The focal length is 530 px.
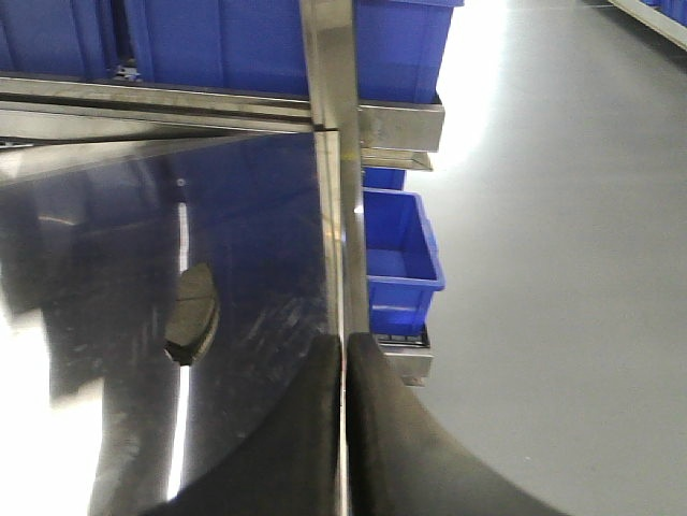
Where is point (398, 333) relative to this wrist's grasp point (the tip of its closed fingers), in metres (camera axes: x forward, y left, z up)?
(1.113, -0.130, -0.186)

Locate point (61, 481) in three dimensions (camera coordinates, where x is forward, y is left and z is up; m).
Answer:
(0.344, 0.181, -0.155)

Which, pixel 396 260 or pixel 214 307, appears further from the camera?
pixel 396 260

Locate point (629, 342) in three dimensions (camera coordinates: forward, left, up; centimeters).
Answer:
(145.0, -77.8, -27.4)

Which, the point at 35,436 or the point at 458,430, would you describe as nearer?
the point at 35,436

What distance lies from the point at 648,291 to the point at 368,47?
128.7 cm

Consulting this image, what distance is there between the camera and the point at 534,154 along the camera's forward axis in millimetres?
2307

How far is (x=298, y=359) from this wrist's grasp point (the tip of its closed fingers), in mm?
302

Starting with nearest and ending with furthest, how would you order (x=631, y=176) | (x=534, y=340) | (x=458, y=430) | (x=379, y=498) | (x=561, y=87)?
(x=379, y=498)
(x=458, y=430)
(x=534, y=340)
(x=631, y=176)
(x=561, y=87)

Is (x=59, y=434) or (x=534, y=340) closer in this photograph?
(x=59, y=434)

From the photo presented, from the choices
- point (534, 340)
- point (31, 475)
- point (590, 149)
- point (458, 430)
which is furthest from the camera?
point (590, 149)

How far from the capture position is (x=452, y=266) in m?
1.740

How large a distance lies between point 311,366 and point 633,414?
1423 mm

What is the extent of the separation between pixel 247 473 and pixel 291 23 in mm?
752

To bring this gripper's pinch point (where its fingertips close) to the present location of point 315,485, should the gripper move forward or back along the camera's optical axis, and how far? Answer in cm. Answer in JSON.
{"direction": "back", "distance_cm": 5.7}

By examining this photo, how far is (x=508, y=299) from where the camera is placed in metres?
1.606

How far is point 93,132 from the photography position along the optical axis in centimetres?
74.1

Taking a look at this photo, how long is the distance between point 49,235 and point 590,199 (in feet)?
6.272

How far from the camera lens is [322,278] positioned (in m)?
0.488

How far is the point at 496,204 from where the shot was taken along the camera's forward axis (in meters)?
2.017

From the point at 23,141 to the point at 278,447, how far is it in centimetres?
82.9

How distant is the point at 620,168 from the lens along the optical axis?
2.172 meters

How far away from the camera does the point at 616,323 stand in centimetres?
150.9

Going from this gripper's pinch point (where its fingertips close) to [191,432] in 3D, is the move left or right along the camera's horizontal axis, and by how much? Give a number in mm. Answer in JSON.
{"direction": "left", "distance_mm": 105}

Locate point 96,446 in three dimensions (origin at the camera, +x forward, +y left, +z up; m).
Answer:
(0.363, 0.168, -0.140)

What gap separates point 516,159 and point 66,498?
2.213m

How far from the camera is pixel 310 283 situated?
1.590 feet
